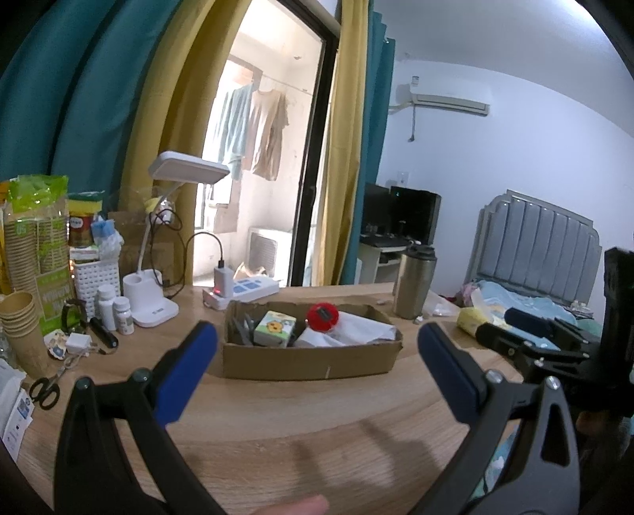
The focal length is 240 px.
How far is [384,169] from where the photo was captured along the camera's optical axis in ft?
7.366

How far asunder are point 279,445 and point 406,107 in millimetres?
2695

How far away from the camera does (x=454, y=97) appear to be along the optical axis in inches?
66.63

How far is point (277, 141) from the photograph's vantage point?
168.0 cm

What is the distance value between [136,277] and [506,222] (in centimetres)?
244.7

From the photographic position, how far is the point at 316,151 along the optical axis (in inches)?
52.40

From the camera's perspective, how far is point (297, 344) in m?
0.336

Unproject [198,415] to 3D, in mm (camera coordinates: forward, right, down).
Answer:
(217, -139, 189)

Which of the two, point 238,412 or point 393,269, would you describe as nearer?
point 238,412

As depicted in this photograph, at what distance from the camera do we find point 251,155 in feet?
5.739

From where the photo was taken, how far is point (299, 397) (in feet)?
0.934

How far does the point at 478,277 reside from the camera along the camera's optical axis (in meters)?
1.864

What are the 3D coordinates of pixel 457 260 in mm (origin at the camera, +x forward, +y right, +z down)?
(2010, 1332, 37)

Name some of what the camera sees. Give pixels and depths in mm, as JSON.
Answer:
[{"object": "steel tumbler", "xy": [414, 283], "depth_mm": 517}, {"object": "yellow tissue pack", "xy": [474, 319], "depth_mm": 454}, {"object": "red plush toy", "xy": [322, 316], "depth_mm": 369}, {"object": "shallow cardboard box", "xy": [309, 365], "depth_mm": 303}]

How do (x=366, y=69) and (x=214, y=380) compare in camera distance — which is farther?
(x=366, y=69)

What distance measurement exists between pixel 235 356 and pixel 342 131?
3.646 ft

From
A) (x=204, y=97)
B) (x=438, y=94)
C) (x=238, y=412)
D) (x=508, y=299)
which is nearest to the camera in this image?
(x=238, y=412)

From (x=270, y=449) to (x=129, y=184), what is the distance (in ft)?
2.044
